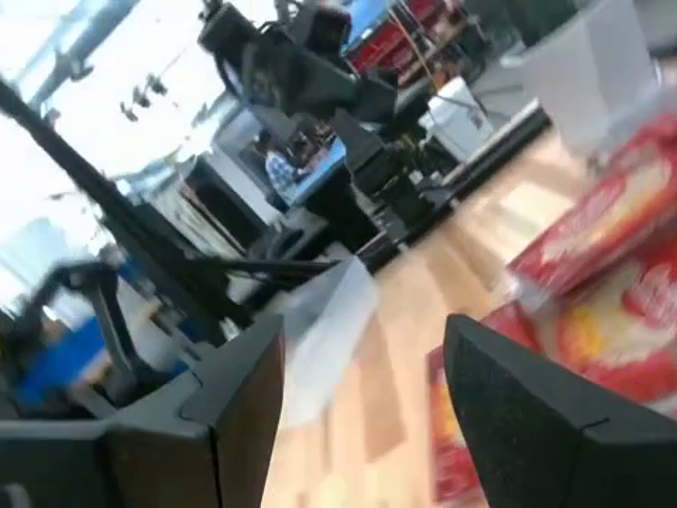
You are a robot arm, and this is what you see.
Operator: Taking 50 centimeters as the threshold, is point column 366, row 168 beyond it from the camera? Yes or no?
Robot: yes
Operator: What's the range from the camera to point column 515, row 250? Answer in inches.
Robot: 18 inches
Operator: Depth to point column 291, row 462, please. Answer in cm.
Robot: 46 centimeters
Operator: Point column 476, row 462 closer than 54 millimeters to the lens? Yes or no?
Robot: no
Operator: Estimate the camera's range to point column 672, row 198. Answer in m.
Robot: 0.33 meters
